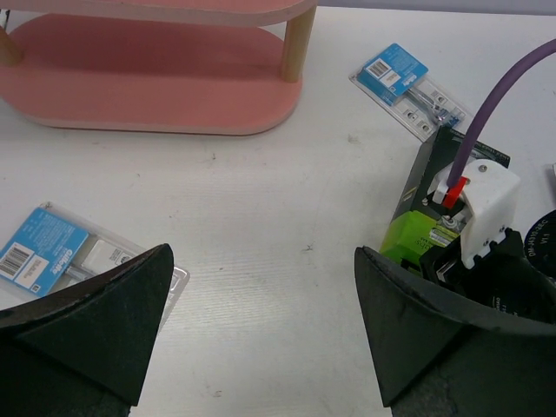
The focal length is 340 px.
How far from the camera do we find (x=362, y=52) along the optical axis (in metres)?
0.54

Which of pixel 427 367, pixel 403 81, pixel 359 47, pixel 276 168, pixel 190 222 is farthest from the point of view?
pixel 359 47

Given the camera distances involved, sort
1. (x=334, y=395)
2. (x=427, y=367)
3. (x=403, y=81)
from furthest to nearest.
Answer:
(x=403, y=81) > (x=334, y=395) > (x=427, y=367)

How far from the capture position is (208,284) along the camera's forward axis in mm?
391

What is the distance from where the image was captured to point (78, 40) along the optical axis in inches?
17.97

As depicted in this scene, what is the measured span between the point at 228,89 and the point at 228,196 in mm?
145

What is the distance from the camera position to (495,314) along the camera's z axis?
0.252 feet

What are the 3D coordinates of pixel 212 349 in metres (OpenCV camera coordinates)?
(-0.069, 0.148, 0.367)

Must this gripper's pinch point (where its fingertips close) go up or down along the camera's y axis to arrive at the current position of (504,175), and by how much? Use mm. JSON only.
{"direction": "up", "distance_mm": 44}

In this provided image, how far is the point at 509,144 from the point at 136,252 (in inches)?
21.46

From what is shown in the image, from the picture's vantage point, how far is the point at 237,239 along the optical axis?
41.3cm

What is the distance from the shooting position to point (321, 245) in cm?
42.2

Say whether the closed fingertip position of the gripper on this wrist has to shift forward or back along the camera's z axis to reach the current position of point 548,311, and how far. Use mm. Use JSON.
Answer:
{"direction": "forward", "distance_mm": 77}

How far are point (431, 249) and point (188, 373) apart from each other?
0.27 metres

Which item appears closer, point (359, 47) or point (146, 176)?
point (146, 176)

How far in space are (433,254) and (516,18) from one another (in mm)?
584

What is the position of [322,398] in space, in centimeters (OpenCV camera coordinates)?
(5.0, 19.8, 36.2)

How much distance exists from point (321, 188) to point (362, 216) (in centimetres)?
6.5

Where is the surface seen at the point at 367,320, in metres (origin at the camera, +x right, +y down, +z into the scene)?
(0.035, 0.041, 0.131)

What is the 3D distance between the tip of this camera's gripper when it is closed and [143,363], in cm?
6.3

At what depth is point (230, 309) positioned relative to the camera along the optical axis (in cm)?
38.4

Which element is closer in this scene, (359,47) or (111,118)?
(111,118)

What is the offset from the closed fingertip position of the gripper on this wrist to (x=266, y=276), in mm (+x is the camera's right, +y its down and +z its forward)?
(-7, 58, 252)

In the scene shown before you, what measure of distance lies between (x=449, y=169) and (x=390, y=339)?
0.20 meters

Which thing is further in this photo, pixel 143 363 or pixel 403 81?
pixel 403 81

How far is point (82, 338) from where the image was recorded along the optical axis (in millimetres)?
81

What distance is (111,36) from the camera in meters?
0.47
